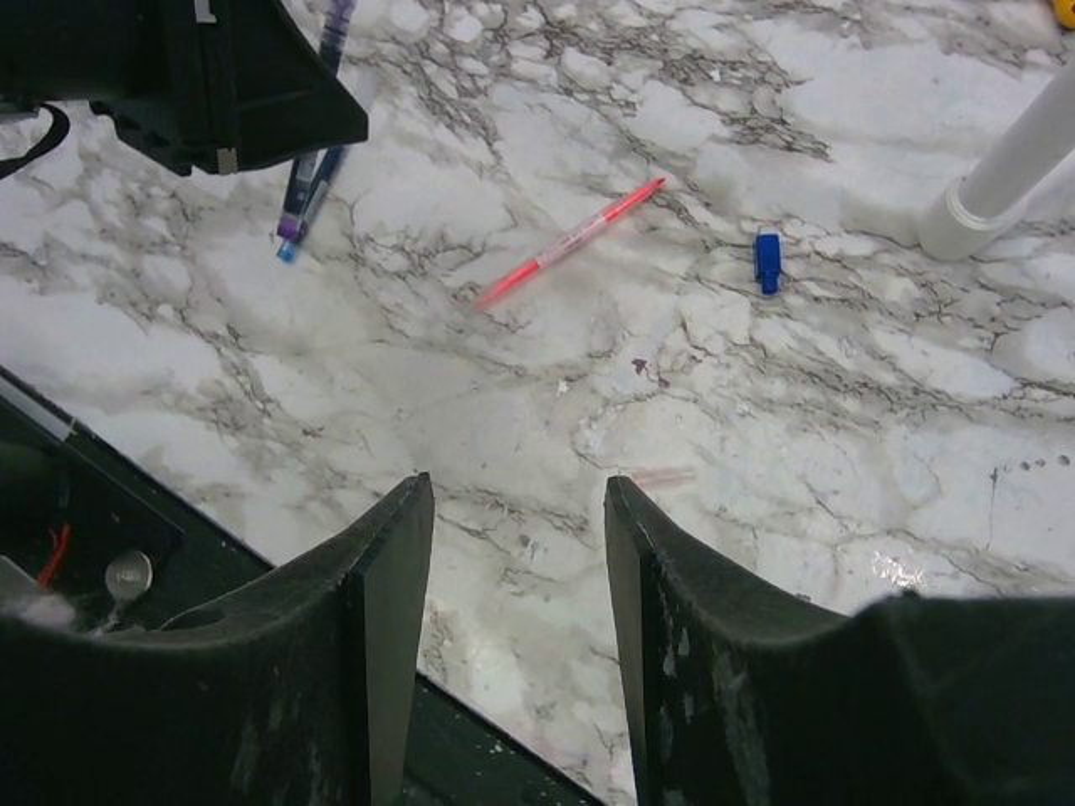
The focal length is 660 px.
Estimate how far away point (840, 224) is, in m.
0.38
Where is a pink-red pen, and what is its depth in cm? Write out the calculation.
Location: (588, 230)
Opposite edges: (477, 304), (664, 180)
Apparent size = √((664 - 477)² + (304 - 180)²) = 224 px
Physical size ≈ 13.7 cm
Depth = focal length × physical size / apparent size = 660 × 13.7 / 224 = 40.4 cm
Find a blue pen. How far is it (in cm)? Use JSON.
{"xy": [333, 34], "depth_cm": 27.3}
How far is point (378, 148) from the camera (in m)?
0.43
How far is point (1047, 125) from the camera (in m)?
0.26
